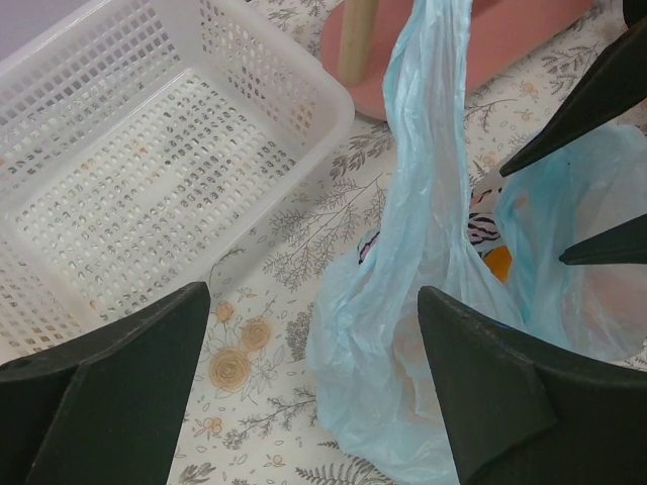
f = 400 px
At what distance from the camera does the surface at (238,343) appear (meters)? 0.388 meters.
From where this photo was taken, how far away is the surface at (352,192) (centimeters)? 43.3 centimeters.
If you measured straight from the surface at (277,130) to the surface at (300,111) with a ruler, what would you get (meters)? 0.054 meters.
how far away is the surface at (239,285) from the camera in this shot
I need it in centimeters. 40.3 centimeters.
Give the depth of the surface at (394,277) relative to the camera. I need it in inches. 8.0 inches.
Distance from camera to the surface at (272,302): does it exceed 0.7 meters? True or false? False.
